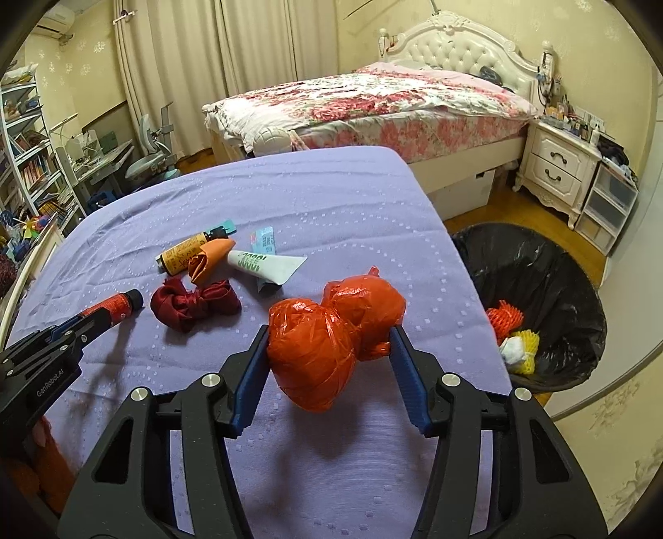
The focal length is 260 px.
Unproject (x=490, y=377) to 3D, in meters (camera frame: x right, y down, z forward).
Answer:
(0.095, 0.066, 0.123)

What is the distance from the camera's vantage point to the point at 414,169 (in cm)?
85.1

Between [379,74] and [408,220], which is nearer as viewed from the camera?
[408,220]

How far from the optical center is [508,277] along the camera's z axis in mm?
326

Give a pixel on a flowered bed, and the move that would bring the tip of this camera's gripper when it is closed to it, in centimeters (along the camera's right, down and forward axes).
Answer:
(373, 104), offset (12.4, -53.4, 53.0)

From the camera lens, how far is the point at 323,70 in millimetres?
2416

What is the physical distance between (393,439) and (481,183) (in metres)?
1.41

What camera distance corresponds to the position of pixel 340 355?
99 millimetres

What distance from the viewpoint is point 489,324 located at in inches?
5.87

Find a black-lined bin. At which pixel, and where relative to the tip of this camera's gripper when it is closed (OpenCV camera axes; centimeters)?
(539, 265), offset (32.7, -3.9, 17.9)

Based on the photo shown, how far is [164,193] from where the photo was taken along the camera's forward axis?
355 millimetres

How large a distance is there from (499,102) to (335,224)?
1.38 metres

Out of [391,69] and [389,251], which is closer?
[389,251]

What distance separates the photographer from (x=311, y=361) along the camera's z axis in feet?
0.31

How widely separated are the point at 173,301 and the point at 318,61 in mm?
3271

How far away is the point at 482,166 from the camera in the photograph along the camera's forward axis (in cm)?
107.8

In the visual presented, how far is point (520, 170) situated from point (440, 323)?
5.831 ft

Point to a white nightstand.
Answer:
(555,166)

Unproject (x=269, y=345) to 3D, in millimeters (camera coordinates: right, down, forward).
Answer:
(-27, 33, 102)

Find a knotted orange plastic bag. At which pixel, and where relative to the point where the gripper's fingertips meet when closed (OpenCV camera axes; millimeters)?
[315,357], offset (-8, -2, -34)

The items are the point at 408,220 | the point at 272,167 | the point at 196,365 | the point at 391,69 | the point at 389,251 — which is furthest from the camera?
the point at 391,69
